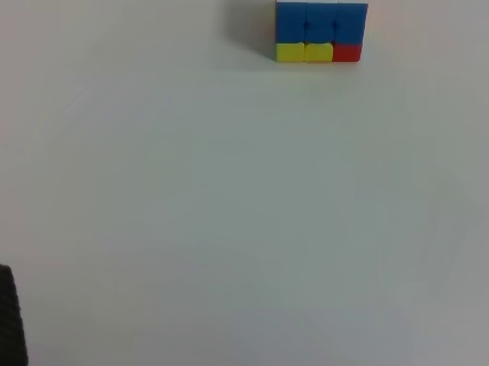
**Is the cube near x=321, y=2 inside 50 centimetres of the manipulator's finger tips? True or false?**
True.

